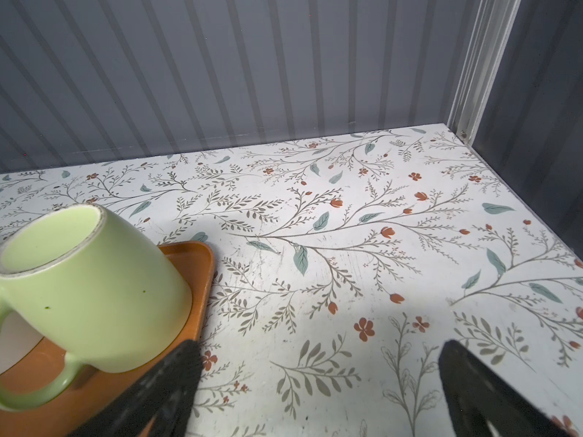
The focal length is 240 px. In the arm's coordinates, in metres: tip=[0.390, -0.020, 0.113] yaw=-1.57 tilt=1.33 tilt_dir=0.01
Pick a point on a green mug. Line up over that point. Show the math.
Green mug: pixel (89, 283)
Where the gripper would land: (332, 422)
Offset right in the picture ≈ -0.139 m
Offset up in the picture ≈ 0.045 m
Picture right, in the arm's axes = (cos(yaw), sin(yaw)) = (cos(-1.57), sin(-1.57)) = (0.001, -1.000)
Picture up, in the arm's axes = (-sin(yaw), cos(yaw)) = (1.000, 0.001)
Move = offset right · picture right + offset up · picture up = -0.139 · (0.001, -1.000) + 0.045 · (1.000, 0.001) = (0.045, 0.139) m
New position = tip + move = (0.390, -0.020) + (0.045, 0.139) = (0.435, 0.119) m
Length of the move = √(0.045² + 0.139²) = 0.146 m
Lined up before moving (within 0.02 m)? 0.146 ≥ 0.02, so no
